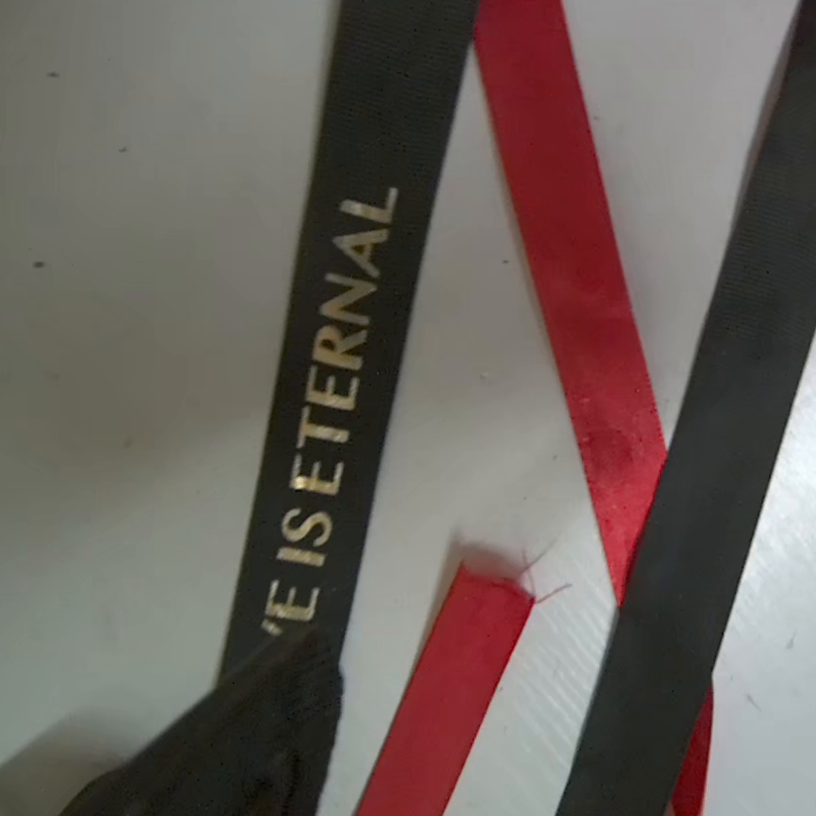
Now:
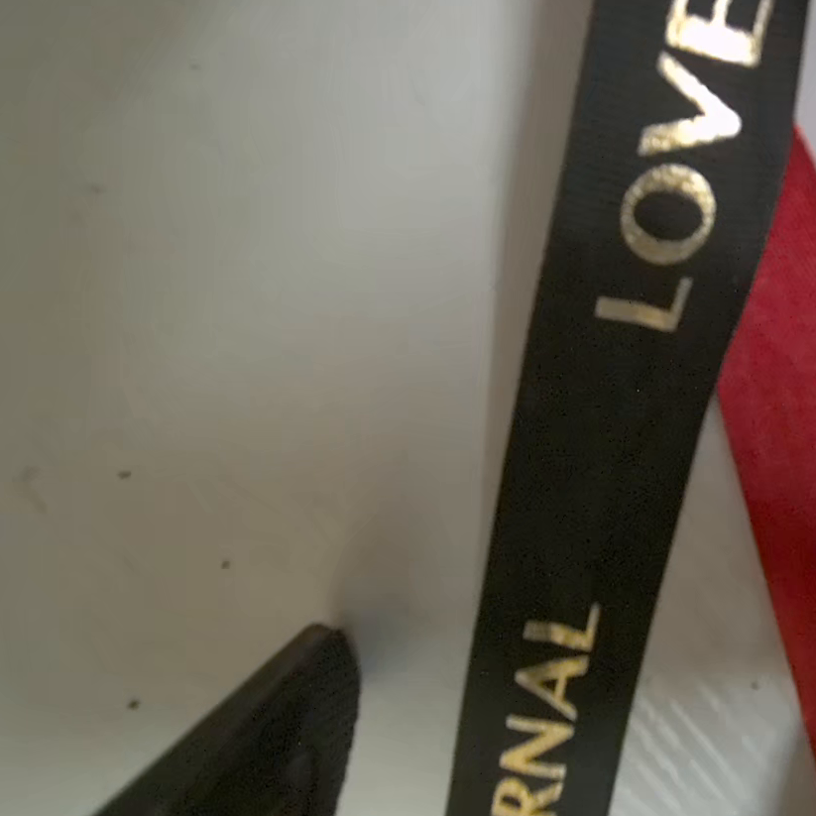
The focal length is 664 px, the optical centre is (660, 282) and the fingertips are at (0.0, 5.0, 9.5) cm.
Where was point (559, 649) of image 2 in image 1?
[367, 223]
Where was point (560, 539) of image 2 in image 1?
[368, 136]
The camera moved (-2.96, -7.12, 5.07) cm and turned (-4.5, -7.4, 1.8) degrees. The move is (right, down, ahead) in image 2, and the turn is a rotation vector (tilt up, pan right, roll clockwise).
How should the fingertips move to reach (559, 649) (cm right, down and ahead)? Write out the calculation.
In image 1: (367, 223)
Lens distortion: small
Corrected for the turn = (367, 223) rotated by (4.5, 7.4, -1.8) degrees = (460, 182)
Parallax in y = 182 - 649 = -467 px
Pixels from centre = 182 - 282 = -100 px
Depth = (focal length * move down - pixels from centre * move ahead) / parallax = (664 * (-7.12) - (-100) * 5.07) / (-467) = (-4727.68 - (-507)) / (-467) = -4220.68 / (-467) = 9.0 cm
Right of the camera ~ -1.4 cm
Down from the camera ~ 4.7 cm
Offset = (right, down, depth) - fingertips = (-1.4, 4.7, 9.0) - (0.0, 5.0, 9.5) = (-1.4, -0.3, -0.5) cm
Between the fingers? yes
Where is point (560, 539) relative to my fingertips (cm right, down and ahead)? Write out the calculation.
In image 1: (368, 136)
Lens distortion: small
Corrected for the turn = (368, 136) rotated by (4.5, 7.4, -1.8) degrees = (456, 96)
Parallax in y = 96 - 539 = -443 px
Pixels from centre = 96 - 282 = -186 px
Depth = (focal length * move down - pixels from centre * move ahead) / parallax = (664 * (-7.12) - (-186) * 5.07) / (-443) = (-4727.68 - (-943.02)) / (-443) = -3784.66 / (-443) = 8.5 cm
Right of the camera ~ -1.3 cm
Down from the camera ~ 3.1 cm
Offset = (right, down, depth) - fingertips = (-1.3, 3.1, 8.5) - (0.0, 5.0, 9.5) = (-1.3, -1.9, -1.0) cm
Between the fingers? no
